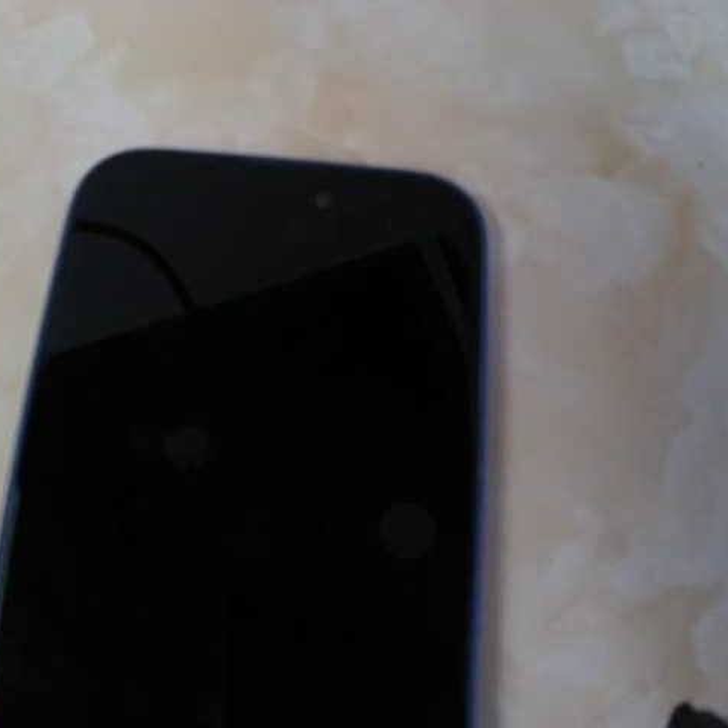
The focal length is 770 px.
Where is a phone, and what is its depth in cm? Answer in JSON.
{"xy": [243, 534], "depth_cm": 11.3}
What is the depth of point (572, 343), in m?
0.13
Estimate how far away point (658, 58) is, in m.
0.16
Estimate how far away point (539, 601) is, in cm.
11.9
